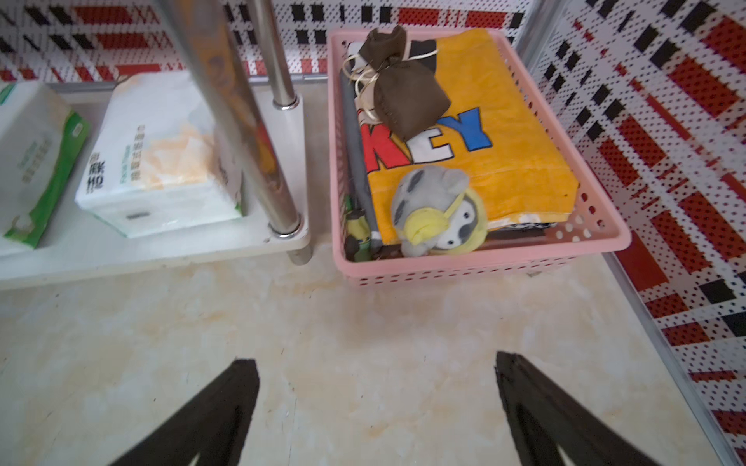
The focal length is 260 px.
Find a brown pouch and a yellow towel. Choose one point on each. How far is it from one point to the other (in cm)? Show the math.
Brown pouch: at (410, 99), depth ≈ 27.2 cm
Yellow towel: at (490, 139), depth ≈ 27.9 cm
Difference in the image plane ≈ 9.4 cm
Depth difference = 27.9 − 27.2 = 0.7 cm
Total distance = √(difference in the image plane² + depth difference²) = √(9.4² + 0.7²) = 9.4 cm
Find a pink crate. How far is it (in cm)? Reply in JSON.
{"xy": [594, 230], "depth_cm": 25.5}
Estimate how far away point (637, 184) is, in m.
0.34
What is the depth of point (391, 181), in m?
0.25
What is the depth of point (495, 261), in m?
0.22
